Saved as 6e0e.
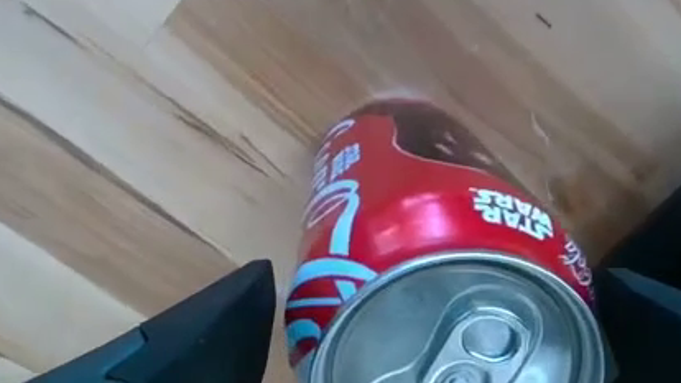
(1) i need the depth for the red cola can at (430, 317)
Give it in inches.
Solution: about 3.9 inches
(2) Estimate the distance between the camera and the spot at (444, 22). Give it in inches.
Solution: about 7.4 inches
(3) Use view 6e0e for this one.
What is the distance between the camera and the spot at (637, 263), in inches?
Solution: about 7.7 inches
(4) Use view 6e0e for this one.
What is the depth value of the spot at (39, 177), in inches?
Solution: about 8.3 inches
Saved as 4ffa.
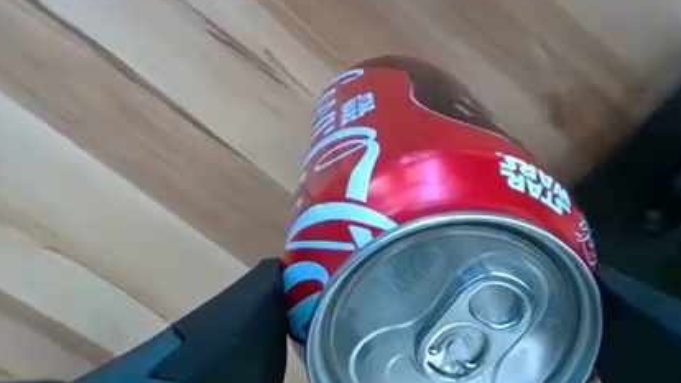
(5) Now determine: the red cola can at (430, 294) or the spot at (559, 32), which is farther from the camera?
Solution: the spot at (559, 32)
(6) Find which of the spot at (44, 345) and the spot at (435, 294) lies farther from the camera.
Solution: the spot at (44, 345)
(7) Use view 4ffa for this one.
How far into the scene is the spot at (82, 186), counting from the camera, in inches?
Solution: about 9.9 inches
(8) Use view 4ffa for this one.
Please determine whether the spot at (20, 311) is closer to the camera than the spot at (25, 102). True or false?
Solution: false
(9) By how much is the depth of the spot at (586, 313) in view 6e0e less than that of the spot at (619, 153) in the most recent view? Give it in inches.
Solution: 4.6 inches
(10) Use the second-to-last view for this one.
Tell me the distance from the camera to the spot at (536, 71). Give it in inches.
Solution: about 7.6 inches
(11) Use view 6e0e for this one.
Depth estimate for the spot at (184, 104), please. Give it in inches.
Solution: about 7.9 inches
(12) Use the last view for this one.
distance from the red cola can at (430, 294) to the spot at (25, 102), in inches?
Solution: about 8.5 inches
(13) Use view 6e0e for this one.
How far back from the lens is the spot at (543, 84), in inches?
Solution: about 7.6 inches
